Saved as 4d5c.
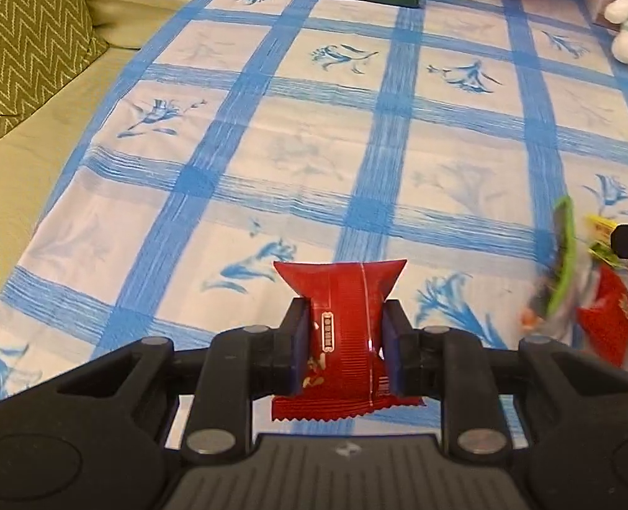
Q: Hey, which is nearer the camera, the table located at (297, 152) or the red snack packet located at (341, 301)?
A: the red snack packet
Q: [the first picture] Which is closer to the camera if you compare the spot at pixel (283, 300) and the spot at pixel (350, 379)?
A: the spot at pixel (350, 379)
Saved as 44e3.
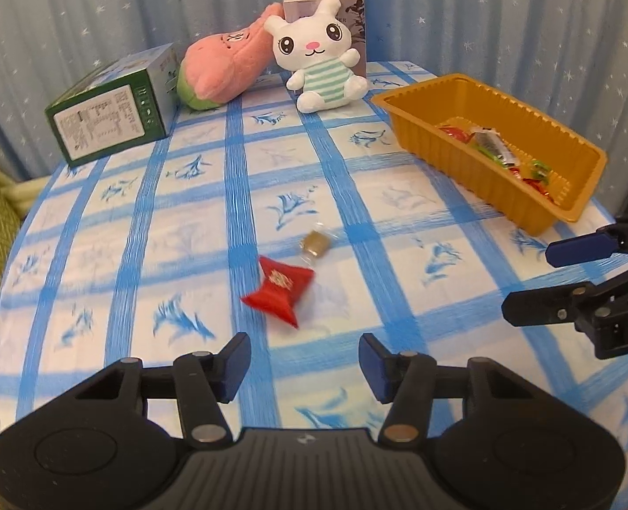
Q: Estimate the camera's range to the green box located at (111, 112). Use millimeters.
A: 417 millimeters
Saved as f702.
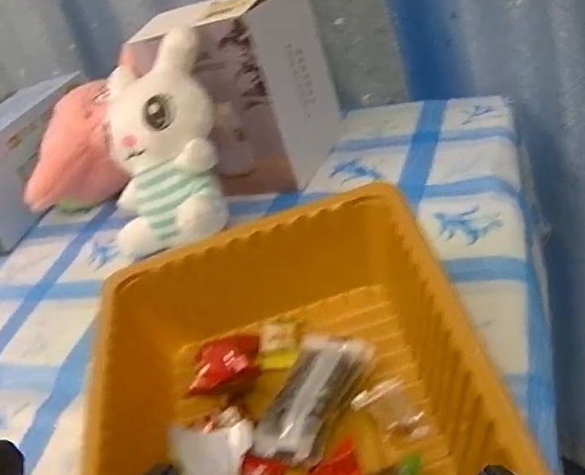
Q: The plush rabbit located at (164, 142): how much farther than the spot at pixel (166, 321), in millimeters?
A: 78 millimeters
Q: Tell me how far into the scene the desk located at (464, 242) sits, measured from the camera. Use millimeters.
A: 461 millimeters
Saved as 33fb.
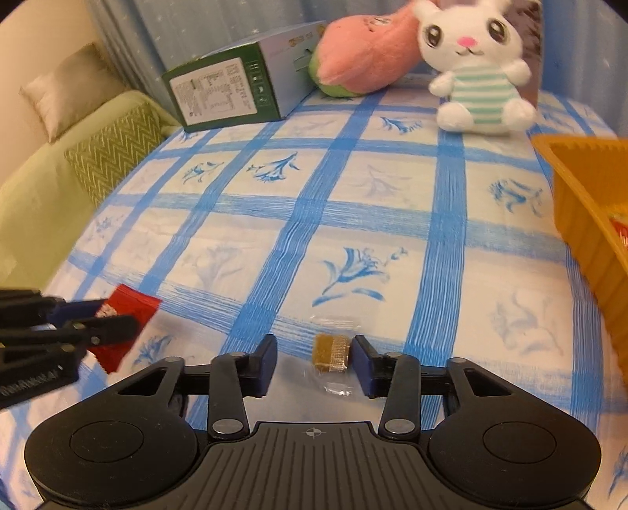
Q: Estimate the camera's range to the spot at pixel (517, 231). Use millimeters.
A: 189 millimeters
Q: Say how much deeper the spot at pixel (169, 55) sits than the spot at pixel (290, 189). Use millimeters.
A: 570 millimeters
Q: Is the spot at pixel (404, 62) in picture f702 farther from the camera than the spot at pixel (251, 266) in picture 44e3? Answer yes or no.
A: yes
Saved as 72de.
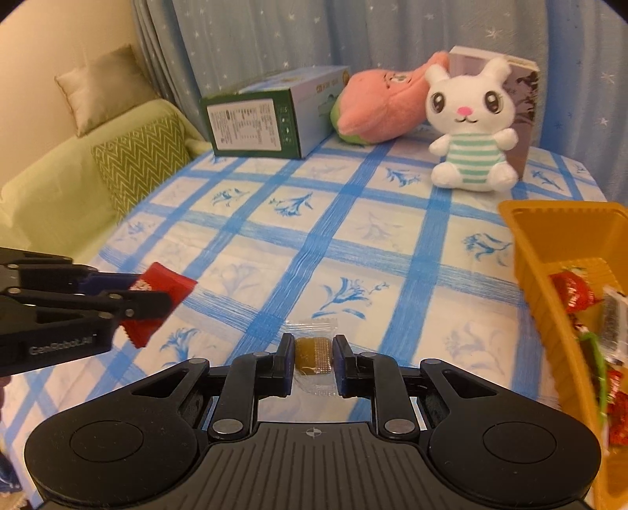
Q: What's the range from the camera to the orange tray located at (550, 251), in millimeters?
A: 236 millimeters
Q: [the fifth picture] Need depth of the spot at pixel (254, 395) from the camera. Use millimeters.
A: 71 millimeters
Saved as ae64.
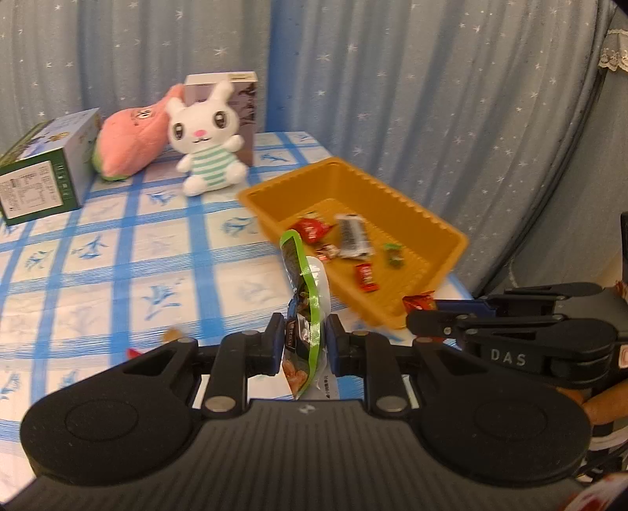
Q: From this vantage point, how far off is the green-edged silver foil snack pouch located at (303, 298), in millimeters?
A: 146 millimeters
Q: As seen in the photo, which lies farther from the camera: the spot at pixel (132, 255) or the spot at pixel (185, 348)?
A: the spot at pixel (132, 255)
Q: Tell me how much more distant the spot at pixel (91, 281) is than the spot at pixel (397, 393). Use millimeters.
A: 259 millimeters
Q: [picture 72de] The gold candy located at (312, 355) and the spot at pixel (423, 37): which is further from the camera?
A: the spot at pixel (423, 37)
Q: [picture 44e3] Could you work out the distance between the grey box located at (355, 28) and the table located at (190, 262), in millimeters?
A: 466 millimeters
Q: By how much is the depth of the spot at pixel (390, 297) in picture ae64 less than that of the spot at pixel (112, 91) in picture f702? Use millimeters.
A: 205 millimeters
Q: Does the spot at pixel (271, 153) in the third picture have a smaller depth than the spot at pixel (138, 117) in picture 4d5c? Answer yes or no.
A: no
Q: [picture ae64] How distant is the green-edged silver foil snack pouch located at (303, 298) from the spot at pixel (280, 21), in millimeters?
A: 747 millimeters
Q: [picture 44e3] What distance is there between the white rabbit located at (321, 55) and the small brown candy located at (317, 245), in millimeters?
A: 317 millimeters
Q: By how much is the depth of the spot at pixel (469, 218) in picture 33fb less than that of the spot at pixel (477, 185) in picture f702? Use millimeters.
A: 315 millimeters
